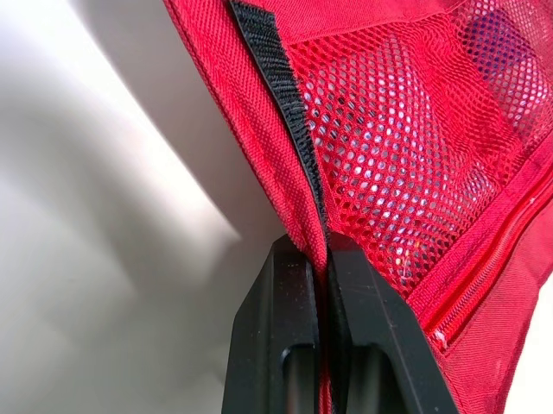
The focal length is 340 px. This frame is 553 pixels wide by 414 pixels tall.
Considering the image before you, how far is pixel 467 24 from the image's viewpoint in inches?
6.11

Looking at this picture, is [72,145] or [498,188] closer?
[72,145]

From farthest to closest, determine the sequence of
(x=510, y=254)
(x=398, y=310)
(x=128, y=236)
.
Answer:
(x=510, y=254), (x=128, y=236), (x=398, y=310)

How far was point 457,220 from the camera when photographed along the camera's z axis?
124mm

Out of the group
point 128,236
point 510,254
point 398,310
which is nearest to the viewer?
point 398,310

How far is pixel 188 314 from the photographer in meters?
0.090

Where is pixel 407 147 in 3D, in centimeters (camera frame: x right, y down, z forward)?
(4.4, -2.0, 11.4)

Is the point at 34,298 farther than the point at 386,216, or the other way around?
the point at 386,216

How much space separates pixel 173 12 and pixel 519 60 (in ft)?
0.557

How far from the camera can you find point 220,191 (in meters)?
0.100

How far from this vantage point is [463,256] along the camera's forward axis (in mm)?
122

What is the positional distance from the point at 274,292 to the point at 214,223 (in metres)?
0.041

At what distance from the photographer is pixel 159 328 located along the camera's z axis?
0.087m

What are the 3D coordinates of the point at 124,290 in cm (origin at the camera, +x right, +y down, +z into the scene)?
(-3.9, 2.1, 8.5)

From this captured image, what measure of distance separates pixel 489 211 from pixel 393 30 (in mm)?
82

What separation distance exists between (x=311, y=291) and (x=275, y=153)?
0.094 feet

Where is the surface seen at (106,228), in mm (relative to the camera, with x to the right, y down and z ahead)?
(-44, 5, 86)

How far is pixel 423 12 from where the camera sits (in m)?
0.142

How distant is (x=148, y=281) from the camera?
88 millimetres

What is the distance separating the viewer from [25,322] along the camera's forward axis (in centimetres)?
7.6

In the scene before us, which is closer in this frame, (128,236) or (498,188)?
(128,236)

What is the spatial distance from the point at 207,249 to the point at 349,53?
0.252ft
